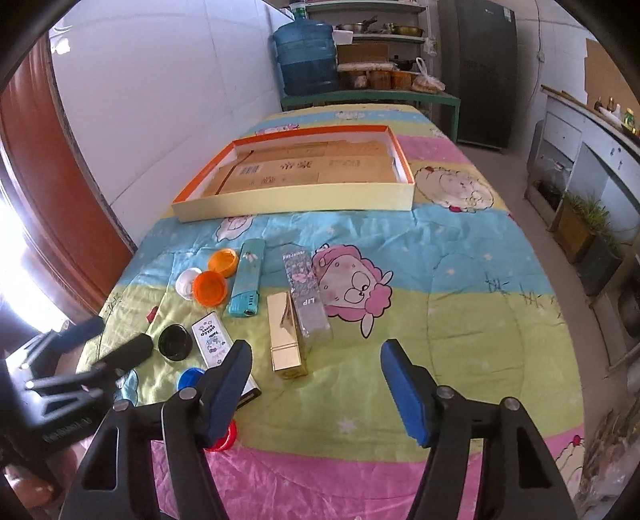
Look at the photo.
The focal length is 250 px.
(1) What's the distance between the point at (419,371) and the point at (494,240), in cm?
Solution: approx. 20.5cm
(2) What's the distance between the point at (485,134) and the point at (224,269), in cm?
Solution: approx. 233.8cm
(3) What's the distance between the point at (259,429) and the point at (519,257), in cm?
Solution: approx. 27.5cm
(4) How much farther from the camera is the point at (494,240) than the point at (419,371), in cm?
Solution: approx. 12.2cm
